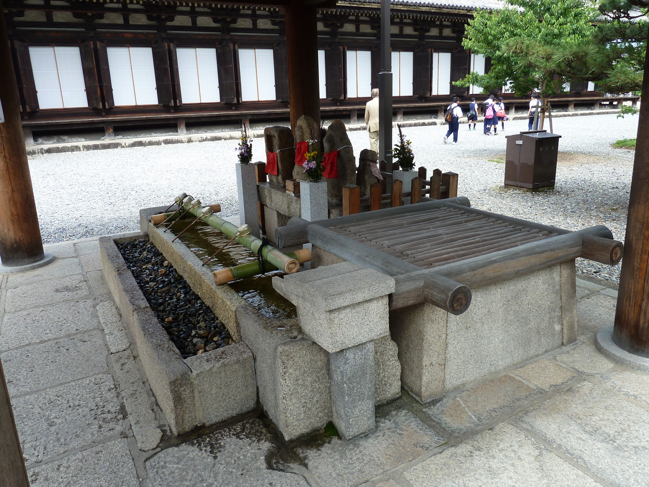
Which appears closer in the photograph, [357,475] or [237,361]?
[357,475]

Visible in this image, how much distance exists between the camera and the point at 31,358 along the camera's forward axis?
10.9 feet

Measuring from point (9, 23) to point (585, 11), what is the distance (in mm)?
14865

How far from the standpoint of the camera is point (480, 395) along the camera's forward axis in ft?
8.88

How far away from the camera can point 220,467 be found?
2252mm

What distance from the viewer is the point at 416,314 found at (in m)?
2.60

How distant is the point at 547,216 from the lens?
6.61 m

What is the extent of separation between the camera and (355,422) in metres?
2.41

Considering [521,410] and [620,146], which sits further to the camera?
[620,146]

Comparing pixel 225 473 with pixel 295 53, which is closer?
pixel 225 473

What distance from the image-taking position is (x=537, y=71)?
8.39 metres

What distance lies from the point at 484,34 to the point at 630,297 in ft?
33.6

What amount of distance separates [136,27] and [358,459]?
15957 millimetres

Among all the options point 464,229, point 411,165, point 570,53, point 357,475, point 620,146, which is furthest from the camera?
point 620,146

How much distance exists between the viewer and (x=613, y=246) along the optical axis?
9.38ft

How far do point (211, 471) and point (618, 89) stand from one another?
5989 millimetres

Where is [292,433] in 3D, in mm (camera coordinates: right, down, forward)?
(-164, 972, 2408)

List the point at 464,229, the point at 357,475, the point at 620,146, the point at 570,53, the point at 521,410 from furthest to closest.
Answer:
the point at 620,146 → the point at 570,53 → the point at 464,229 → the point at 521,410 → the point at 357,475

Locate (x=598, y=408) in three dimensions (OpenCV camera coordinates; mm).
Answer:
(1480, 892, 2547)

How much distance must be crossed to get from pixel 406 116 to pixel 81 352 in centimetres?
1863

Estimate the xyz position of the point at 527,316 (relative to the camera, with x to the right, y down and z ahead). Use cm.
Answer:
(128, 46, 298)

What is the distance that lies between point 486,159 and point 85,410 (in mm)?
11118

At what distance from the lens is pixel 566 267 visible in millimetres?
3104
